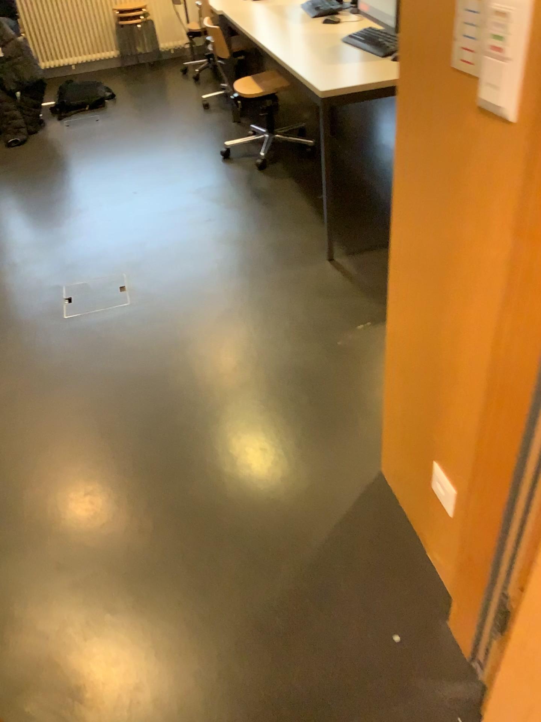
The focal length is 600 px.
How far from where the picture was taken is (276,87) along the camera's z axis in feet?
12.1

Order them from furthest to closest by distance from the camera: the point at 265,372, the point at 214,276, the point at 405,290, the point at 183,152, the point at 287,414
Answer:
the point at 183,152 → the point at 214,276 → the point at 265,372 → the point at 287,414 → the point at 405,290

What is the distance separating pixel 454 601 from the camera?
51.7 inches

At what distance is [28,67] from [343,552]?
4.45m

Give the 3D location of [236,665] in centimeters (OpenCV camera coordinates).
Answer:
(-7, 70, 135)

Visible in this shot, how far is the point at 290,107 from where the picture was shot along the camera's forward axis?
4324 millimetres

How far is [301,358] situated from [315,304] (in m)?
0.36

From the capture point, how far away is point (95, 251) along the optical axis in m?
3.02

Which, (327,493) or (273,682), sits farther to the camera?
(327,493)

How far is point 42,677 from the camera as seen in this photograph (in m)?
1.37

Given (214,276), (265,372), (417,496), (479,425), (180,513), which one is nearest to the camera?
(479,425)

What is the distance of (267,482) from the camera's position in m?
1.76

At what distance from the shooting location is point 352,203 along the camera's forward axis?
125 inches

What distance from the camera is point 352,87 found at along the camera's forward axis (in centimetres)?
238

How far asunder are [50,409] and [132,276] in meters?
0.89

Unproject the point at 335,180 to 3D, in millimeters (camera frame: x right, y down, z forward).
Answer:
(379, -990, 3434)

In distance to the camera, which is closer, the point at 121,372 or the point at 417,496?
the point at 417,496

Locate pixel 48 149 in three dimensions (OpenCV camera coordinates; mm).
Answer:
(-1630, -1500, 4410)

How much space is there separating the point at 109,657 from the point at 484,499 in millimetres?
941

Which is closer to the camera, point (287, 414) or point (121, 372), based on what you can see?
point (287, 414)

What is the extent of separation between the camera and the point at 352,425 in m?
1.90

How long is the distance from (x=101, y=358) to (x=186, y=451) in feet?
2.11

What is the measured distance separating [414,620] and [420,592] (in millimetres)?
73
